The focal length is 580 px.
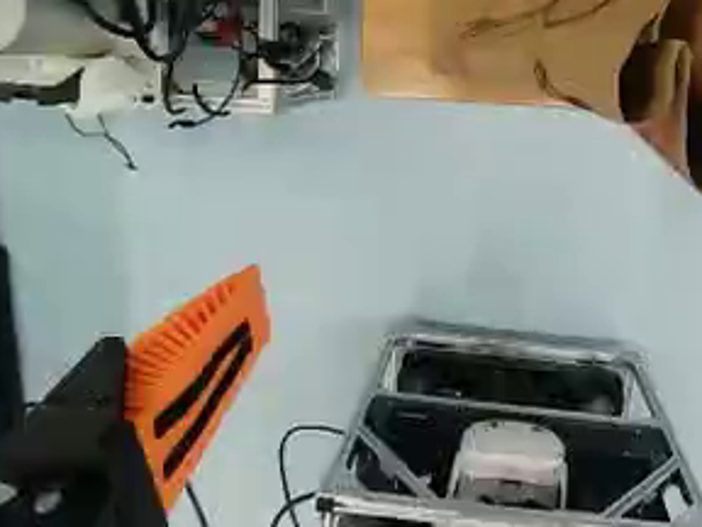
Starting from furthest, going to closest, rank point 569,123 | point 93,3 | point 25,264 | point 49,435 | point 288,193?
point 25,264
point 288,193
point 569,123
point 93,3
point 49,435

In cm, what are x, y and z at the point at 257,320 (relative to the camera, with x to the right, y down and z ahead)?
(-2.6, 1.6, 18.8)

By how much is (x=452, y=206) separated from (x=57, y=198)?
880mm

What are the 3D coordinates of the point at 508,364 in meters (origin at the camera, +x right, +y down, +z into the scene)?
(0.337, 0.219, 1.272)

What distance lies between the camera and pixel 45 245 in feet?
5.038

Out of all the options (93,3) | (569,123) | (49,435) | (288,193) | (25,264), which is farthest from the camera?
(25,264)

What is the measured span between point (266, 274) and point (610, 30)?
125.8cm

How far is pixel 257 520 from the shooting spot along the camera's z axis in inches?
64.79

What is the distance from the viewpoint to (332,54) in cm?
114.5

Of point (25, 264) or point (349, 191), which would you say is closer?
point (349, 191)

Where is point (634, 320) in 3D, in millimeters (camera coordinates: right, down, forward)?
(628, 138, 1248)

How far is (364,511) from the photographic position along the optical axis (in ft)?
2.661

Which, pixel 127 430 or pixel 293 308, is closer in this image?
pixel 127 430

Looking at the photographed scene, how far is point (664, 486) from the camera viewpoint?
86.9 centimetres

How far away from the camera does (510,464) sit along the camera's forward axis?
2.866 ft

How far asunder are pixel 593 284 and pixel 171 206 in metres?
0.947

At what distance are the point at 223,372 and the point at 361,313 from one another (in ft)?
4.036

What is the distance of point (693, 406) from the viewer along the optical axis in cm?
128.3

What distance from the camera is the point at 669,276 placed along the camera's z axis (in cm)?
119.4

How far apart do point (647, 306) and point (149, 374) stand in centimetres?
128.5

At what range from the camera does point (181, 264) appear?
1.464 meters

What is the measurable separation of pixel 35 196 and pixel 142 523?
1517 mm
